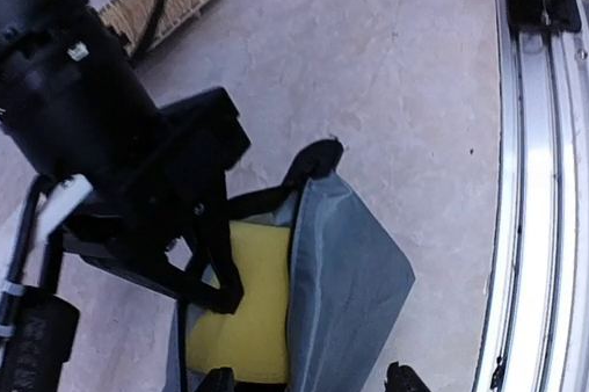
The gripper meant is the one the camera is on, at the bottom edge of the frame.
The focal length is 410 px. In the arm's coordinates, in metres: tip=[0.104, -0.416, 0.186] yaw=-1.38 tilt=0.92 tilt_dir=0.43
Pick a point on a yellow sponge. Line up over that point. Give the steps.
Yellow sponge: at (246, 341)
Where the gripper would land: (391, 366)
Gap right in the image ≈ -0.060 m
Gap up in the image ≈ 0.016 m
Image right, in the arm's axes = (cos(yaw), sin(yaw)) = (cos(-1.38), sin(-1.38)) = (0.190, -0.982)
Image up, in the arm's axes = (-sin(yaw), cos(yaw)) = (0.982, 0.190)
Move = gap right × image right + gap up × image up = -0.060 × (0.190, -0.982) + 0.016 × (0.982, 0.190) = (0.004, 0.062) m
New position = tip + move = (0.104, -0.416) + (0.004, 0.062) = (0.108, -0.354) m
Length of the move = √(0.004² + 0.062²) = 0.062 m
Lined up before the move (within 0.02 m)? 0.062 ≥ 0.02, so no
